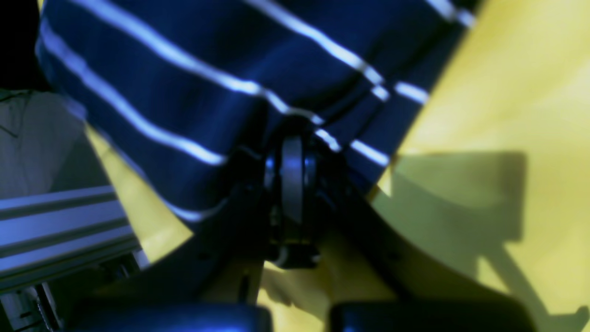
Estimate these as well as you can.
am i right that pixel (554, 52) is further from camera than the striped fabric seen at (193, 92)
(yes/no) no
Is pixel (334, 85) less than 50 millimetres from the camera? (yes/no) no
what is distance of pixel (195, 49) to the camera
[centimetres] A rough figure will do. Close to 11 centimetres.
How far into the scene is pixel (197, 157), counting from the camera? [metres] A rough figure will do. The depth is 0.12 metres.
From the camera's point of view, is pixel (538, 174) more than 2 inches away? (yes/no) yes
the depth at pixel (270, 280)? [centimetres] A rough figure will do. 14 centimetres from the camera.
